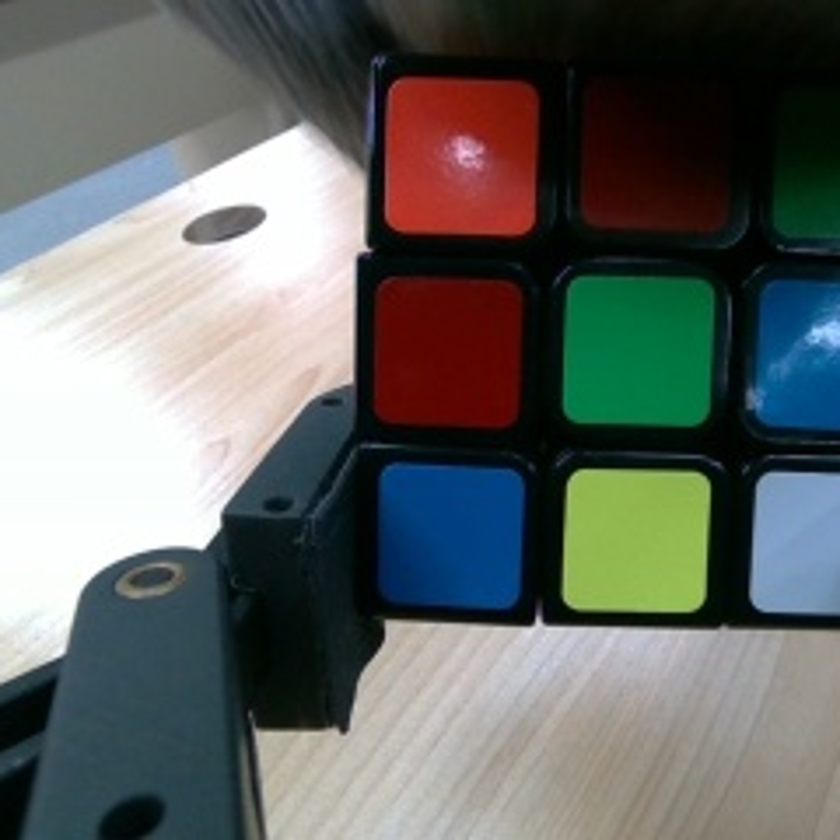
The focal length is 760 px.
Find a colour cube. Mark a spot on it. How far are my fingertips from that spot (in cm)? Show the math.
Where the fingertips would meet: pixel (599, 470), depth ≈ 11.4 cm
Colour cube: pixel (652, 236), depth ≈ 8.0 cm
Forward = object depth − fingertip depth = 8.0 − 11.4 = -3.4 cm
Right of the fingertips ≈ 0.3 cm
Down from the fingertips ≈ -2.7 cm
Straight-line distance = √(forward² + right² + down²) = √((-3.4)² + 0.3² + (-2.7)²) = 4.4 cm
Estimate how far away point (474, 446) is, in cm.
8.4
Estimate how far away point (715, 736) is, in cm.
18.3
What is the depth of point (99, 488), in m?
0.279
